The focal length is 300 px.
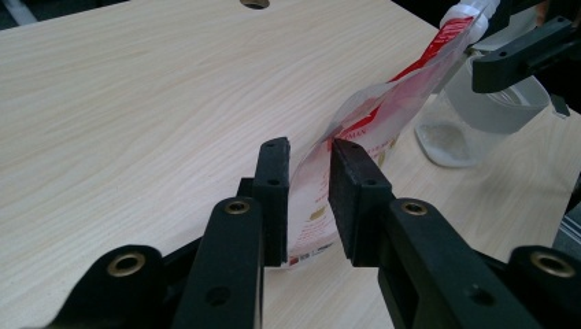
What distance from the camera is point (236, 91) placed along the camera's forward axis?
0.35 meters

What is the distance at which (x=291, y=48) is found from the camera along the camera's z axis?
1.388 ft

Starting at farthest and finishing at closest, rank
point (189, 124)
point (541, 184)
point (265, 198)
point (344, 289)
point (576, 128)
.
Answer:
point (576, 128) > point (541, 184) > point (189, 124) > point (344, 289) > point (265, 198)

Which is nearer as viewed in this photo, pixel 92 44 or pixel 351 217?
pixel 351 217

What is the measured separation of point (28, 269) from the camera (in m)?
0.21

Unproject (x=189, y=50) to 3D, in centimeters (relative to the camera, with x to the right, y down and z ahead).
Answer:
(-12.8, -14.7, 38.1)

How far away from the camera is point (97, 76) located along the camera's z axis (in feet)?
1.08

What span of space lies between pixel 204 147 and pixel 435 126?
0.26 metres

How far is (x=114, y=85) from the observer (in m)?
0.32

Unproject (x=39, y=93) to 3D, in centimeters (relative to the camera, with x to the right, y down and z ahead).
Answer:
(-25.5, -7.1, 30.0)

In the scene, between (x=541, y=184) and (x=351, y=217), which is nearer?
(x=351, y=217)

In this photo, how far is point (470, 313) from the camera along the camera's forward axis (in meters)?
0.05

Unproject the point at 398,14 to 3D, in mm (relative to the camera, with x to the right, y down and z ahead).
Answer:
(202, -277, 546)

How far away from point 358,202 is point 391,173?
10.31 inches

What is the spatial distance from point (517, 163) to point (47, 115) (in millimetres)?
535

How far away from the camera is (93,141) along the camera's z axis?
28.0 cm

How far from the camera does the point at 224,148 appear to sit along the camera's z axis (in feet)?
0.99

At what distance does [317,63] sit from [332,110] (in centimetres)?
8.9

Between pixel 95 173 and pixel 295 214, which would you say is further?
pixel 95 173

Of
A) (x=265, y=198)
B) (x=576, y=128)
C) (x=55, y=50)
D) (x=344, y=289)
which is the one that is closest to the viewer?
(x=265, y=198)

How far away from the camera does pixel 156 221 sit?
24.9cm

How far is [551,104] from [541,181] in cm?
18.6

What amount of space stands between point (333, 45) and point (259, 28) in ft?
0.37
